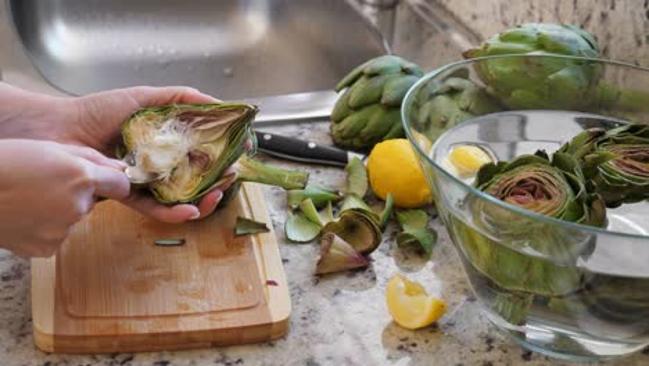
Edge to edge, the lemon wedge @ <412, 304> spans 0.04 m.
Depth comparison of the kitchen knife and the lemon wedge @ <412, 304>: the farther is the kitchen knife.
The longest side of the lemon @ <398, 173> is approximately 0.07 m.
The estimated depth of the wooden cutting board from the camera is 1.17 m.
